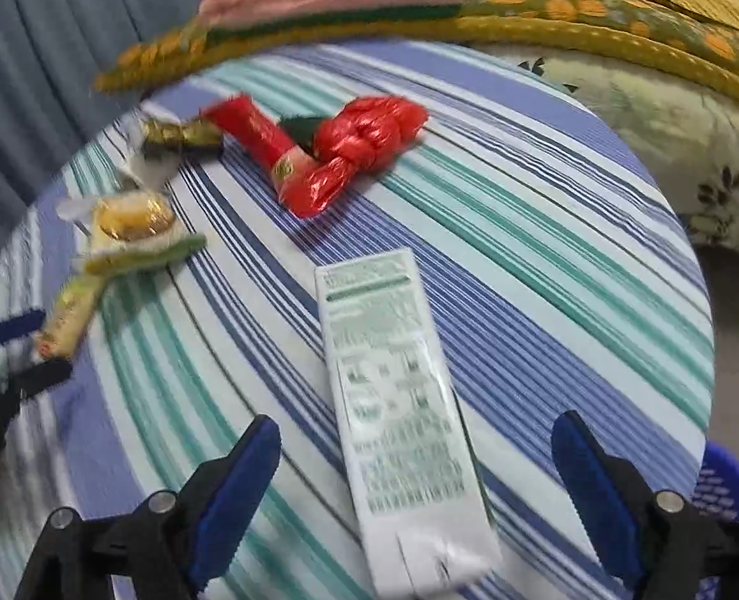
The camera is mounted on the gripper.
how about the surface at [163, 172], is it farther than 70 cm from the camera No
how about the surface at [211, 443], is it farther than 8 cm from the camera Yes
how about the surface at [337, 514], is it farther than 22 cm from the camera No
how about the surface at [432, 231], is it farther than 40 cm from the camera No
